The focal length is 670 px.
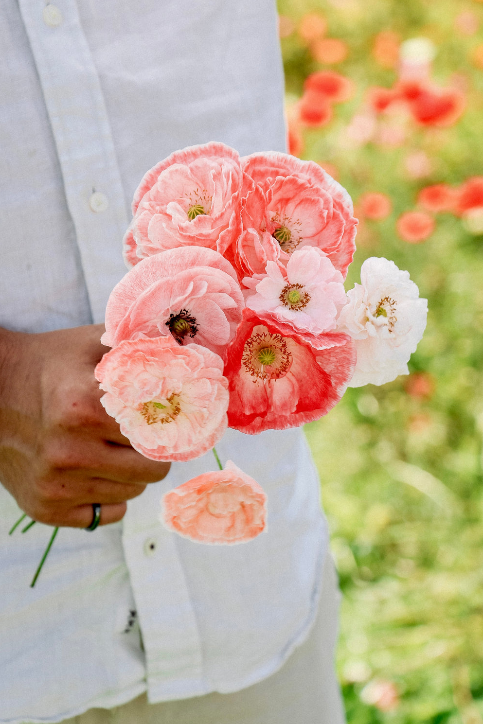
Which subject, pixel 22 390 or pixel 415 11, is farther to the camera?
pixel 415 11

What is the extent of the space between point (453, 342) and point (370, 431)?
41 cm

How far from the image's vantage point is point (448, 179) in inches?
99.6

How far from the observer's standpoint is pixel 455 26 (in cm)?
294

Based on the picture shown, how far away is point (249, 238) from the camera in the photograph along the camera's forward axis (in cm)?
51

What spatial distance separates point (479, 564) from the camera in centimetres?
188

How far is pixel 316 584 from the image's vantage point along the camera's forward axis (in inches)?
42.5

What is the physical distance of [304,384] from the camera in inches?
20.8

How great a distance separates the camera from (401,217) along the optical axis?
7.69 feet

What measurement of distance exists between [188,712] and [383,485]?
1.17m

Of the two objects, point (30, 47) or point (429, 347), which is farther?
point (429, 347)

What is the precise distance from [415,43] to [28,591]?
2536mm

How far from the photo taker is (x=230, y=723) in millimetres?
1028

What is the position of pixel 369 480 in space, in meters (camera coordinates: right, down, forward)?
(0.40, 0.37, 2.08)

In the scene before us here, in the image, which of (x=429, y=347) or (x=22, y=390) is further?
(x=429, y=347)

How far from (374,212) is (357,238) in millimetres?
204

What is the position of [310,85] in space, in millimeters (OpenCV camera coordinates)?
(241, -971, 2343)

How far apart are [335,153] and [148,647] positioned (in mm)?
2087

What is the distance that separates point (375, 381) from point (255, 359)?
0.10 meters

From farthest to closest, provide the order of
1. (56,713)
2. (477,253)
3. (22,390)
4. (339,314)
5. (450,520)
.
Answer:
(477,253)
(450,520)
(56,713)
(22,390)
(339,314)

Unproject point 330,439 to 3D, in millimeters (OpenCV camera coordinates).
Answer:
(283, 247, 2150)

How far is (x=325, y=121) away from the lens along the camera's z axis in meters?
2.30

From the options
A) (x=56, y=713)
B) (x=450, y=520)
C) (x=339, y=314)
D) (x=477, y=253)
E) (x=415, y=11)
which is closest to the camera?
(x=339, y=314)
